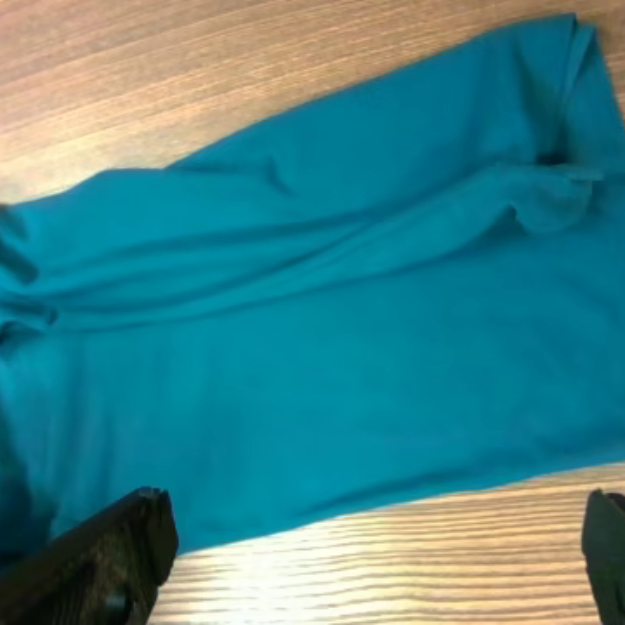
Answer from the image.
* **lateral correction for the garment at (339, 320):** Left
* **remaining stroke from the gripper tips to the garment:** 31 centimetres
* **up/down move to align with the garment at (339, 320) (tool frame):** Down by 11 centimetres
